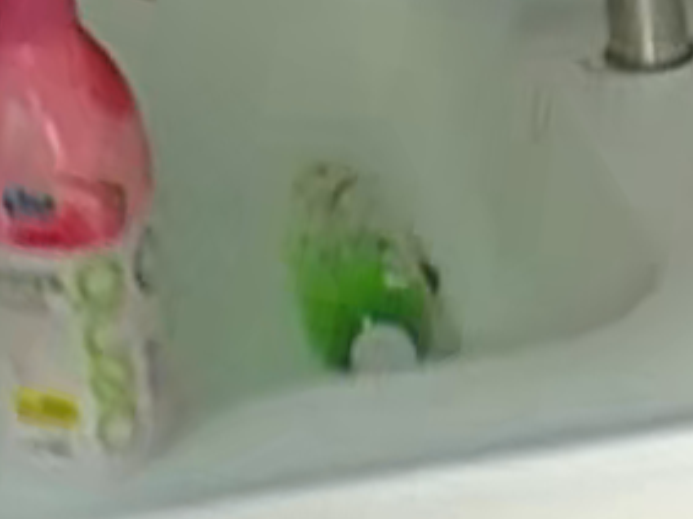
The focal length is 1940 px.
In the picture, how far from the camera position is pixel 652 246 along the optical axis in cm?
115.9

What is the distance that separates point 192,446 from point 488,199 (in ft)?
1.579

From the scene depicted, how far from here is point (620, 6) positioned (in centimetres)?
100.5

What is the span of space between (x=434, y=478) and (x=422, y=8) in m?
0.473

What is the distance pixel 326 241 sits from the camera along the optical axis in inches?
39.97

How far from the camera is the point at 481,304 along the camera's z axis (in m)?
1.273

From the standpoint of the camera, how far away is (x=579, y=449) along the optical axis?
0.671 metres

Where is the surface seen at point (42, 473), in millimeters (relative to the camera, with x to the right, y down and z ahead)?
(-112, 79, 726)

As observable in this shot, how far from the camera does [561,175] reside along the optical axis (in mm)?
1143

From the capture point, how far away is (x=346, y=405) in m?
0.755

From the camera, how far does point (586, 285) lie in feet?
3.988

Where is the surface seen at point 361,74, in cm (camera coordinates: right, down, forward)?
(0.9, -11.2, 116.7)

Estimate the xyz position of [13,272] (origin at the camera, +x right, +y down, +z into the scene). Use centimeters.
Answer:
(-11.8, 0.5, 69.1)

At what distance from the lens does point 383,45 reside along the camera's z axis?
113.0cm
